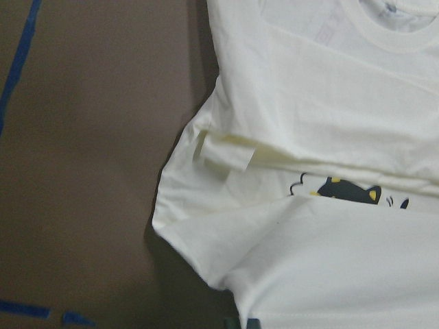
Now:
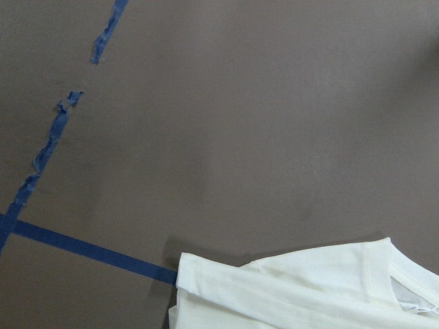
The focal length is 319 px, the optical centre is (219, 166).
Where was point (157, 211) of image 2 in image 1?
out of view
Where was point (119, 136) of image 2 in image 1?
out of view
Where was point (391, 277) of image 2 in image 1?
out of view
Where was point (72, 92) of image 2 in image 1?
out of view
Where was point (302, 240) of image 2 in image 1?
out of view
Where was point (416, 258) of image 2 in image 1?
out of view
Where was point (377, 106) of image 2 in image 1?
out of view
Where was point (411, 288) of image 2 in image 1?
out of view
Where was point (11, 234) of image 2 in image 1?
out of view
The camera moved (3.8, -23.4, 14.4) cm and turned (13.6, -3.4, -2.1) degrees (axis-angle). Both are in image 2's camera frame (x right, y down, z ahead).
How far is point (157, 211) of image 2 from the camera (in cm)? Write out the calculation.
Match in image 1: out of view, so can't triangulate
Depth ≈ 25.7 cm
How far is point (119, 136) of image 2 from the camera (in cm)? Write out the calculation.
Match in image 1: out of view, so can't triangulate
Depth ≈ 26.3 cm
